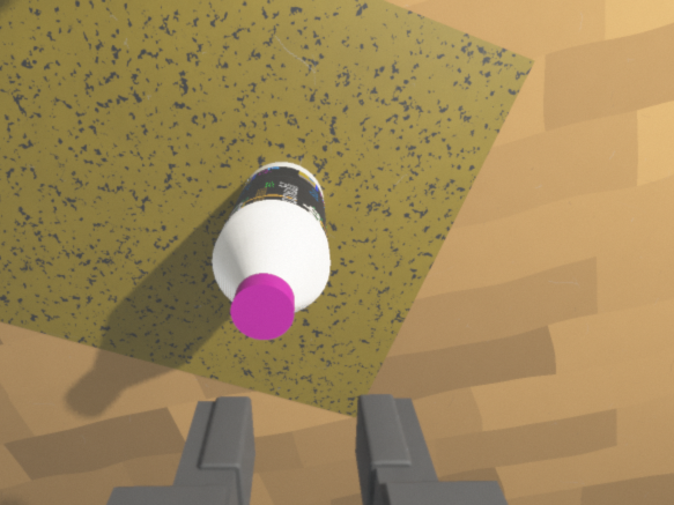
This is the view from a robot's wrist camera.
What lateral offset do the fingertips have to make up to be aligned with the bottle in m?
left: 0.015 m
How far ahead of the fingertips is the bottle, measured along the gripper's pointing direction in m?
0.123 m
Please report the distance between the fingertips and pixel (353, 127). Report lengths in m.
0.276 m
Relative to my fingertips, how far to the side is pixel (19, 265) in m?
left: 0.249 m
